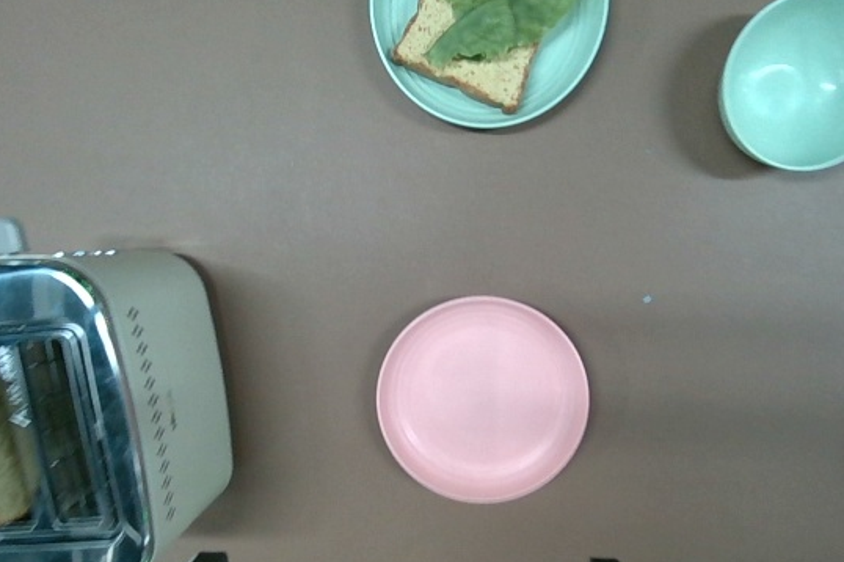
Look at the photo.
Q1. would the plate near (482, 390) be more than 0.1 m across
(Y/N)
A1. Y

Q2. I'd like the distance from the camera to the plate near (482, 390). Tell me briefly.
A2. The plate near (482, 390) has a depth from the camera of 0.591 m.

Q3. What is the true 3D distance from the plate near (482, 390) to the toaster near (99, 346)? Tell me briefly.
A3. The toaster near (99, 346) lies at a distance from the plate near (482, 390) of about 0.326 m.

